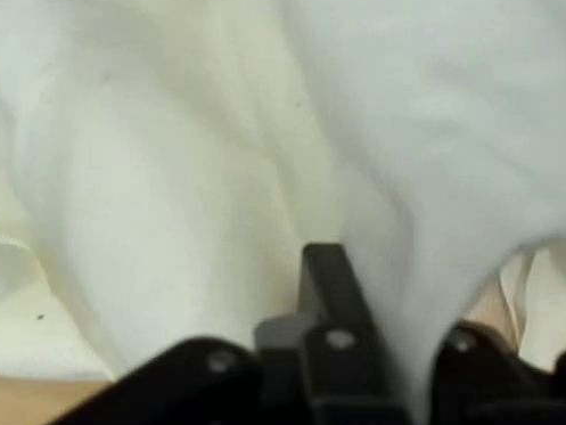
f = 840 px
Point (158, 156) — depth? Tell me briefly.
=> Somewhere near 17.8 cm.
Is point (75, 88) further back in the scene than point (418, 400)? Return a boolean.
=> True
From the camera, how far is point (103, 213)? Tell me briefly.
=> Its depth is about 18.0 cm.
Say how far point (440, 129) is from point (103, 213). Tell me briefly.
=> ~7.3 cm
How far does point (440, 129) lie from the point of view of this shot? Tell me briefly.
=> Roughly 15.9 cm.
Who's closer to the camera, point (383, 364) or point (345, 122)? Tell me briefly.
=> Looks like point (383, 364).
